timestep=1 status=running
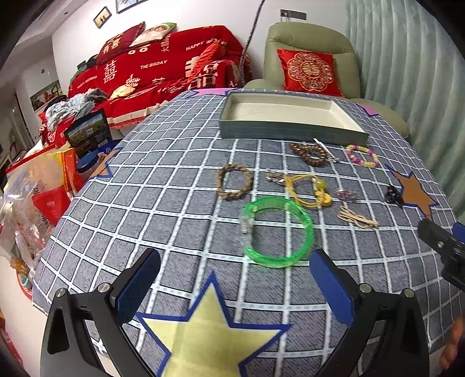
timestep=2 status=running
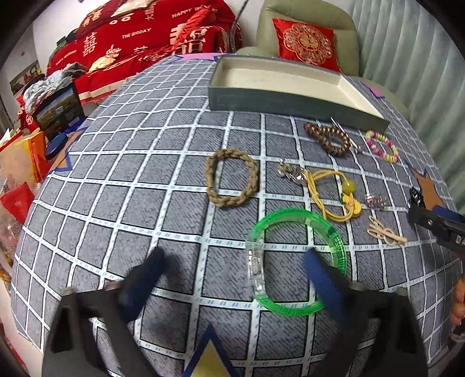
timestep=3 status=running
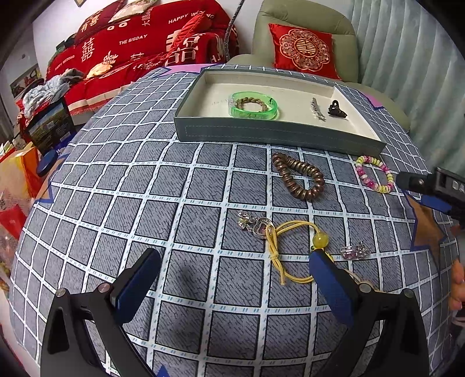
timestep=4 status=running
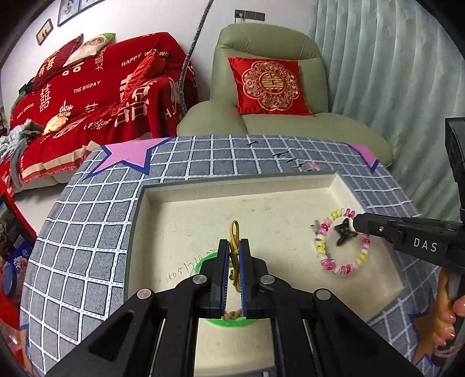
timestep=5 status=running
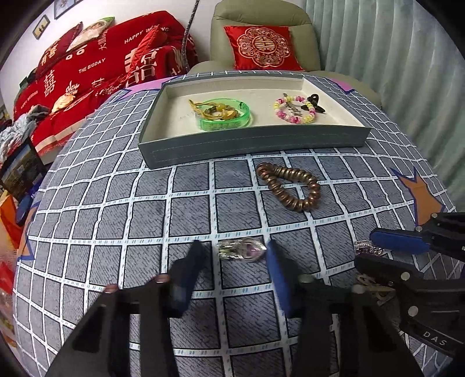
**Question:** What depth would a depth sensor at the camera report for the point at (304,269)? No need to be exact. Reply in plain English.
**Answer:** About 12 cm.

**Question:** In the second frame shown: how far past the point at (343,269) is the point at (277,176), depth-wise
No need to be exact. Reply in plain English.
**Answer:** 6 cm, approximately.

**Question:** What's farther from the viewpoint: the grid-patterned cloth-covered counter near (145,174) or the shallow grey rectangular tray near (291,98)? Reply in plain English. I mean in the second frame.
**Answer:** The shallow grey rectangular tray is the more distant one.

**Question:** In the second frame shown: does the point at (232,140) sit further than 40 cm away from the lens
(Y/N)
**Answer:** N

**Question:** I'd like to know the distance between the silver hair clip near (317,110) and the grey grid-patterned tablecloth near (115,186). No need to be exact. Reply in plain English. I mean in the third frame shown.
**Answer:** My estimate is 32 cm.

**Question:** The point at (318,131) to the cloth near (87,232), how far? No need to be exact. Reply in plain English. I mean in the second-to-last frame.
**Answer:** Around 85 cm, point to point.

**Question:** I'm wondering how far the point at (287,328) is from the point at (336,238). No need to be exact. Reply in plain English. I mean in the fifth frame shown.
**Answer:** roughly 8 cm

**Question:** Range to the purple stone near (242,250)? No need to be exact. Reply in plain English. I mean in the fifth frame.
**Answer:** Roughly 13 cm.

